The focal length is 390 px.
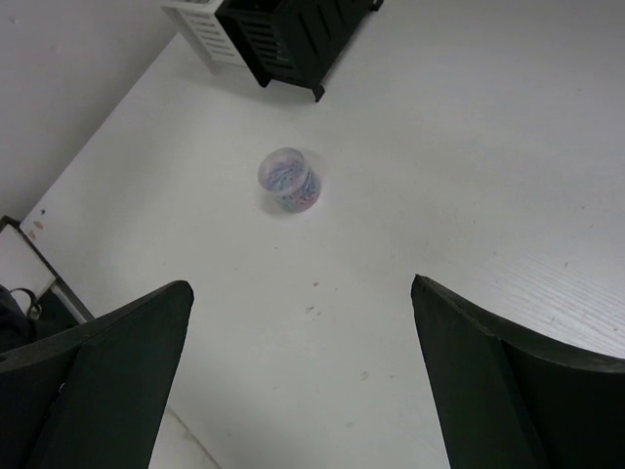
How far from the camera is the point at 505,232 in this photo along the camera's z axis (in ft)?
1.226

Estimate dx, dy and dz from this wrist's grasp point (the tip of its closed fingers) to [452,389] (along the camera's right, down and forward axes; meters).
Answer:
(0.044, 0.023, -0.042)

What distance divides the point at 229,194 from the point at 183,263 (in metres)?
0.108

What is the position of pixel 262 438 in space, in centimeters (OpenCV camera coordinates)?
(-5.2, 20.0, 38.2)

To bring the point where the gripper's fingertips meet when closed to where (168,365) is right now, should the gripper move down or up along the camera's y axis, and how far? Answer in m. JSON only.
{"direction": "down", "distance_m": 0.023}

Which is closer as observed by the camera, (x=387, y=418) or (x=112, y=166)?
(x=387, y=418)

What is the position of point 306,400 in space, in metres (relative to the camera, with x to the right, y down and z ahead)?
(-0.008, 0.161, 0.380)

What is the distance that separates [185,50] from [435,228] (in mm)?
557

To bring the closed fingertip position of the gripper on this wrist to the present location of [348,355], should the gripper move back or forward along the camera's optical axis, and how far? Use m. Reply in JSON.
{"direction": "forward", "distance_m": 0.233}

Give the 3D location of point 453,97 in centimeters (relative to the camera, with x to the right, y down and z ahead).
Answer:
(16.4, -16.5, 45.2)

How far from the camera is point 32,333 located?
441 millimetres

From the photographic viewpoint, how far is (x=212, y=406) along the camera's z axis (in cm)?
41.2

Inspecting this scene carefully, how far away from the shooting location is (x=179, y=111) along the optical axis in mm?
620

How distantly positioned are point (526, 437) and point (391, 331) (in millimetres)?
314

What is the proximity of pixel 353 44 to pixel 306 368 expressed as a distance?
436 millimetres

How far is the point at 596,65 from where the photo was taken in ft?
1.326

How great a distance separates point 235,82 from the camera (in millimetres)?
598

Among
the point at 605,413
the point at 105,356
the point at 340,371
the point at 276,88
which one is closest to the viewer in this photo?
the point at 605,413

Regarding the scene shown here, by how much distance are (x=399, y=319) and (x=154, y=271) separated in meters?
0.327

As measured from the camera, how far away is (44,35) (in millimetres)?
602

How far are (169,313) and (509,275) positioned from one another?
1.071ft

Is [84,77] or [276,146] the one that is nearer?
[276,146]

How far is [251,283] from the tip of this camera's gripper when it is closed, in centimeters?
31.3

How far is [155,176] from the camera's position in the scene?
0.582 m

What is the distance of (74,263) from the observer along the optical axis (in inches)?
22.59

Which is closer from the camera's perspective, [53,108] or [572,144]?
[572,144]

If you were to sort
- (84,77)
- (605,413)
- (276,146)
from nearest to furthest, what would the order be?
1. (605,413)
2. (276,146)
3. (84,77)
